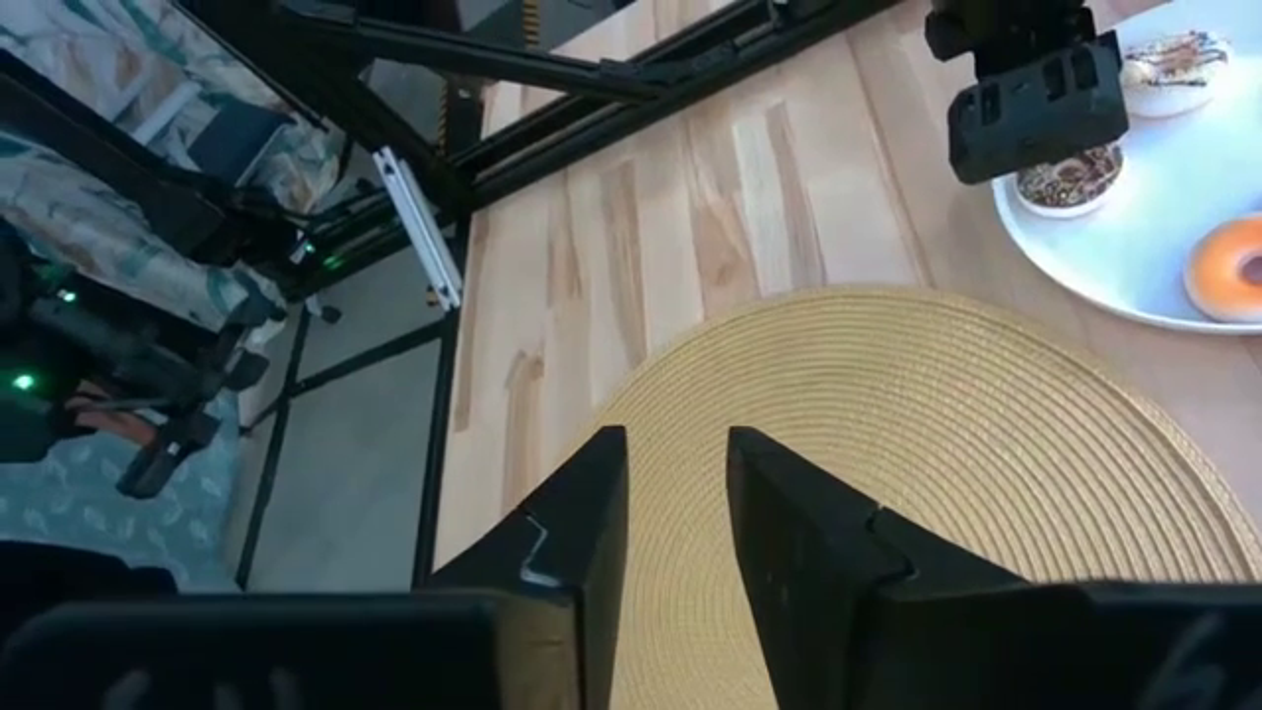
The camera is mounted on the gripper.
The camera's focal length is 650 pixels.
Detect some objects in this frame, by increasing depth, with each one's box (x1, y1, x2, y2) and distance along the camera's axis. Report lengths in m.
orange glazed donut: [1185, 215, 1262, 323]; 0.274 m
round woven placemat: [597, 288, 1262, 710]; 0.308 m
white plate: [992, 0, 1262, 335]; 0.316 m

